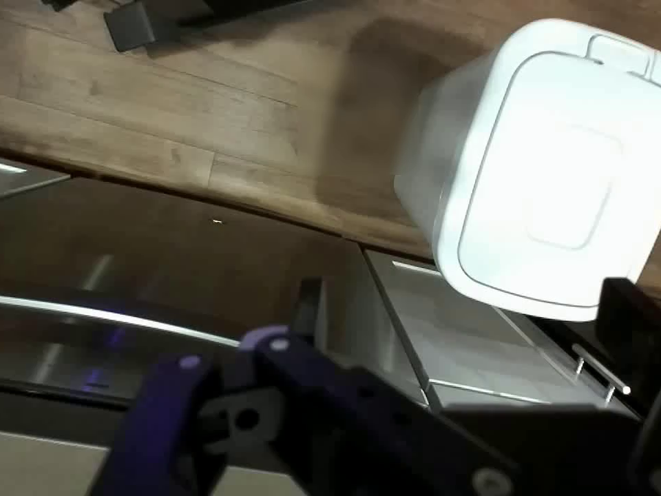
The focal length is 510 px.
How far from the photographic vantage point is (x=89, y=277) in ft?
1.822

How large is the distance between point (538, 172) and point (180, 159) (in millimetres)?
825

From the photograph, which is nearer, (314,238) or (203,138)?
(314,238)

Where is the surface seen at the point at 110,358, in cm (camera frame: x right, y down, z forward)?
(-17.6, 8.9, 42.2)

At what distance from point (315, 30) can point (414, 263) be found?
56.7 centimetres

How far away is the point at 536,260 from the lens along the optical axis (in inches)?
26.52

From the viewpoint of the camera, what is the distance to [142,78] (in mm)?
1140

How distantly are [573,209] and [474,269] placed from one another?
158 mm

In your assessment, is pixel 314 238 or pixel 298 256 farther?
pixel 314 238

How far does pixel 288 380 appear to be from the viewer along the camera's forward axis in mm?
104

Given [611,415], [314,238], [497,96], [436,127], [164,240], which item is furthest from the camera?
[314,238]

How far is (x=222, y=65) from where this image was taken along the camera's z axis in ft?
3.748

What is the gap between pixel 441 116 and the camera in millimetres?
843

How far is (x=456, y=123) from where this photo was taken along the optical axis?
0.725 meters

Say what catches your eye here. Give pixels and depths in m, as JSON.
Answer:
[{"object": "drawer handle", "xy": [602, 370], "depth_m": 0.718}, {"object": "bin", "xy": [567, 180], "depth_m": 0.649}]

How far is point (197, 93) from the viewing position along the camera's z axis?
1.154 m

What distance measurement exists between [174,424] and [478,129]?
0.614m

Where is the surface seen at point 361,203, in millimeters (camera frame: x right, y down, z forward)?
(78, -109, 1236)
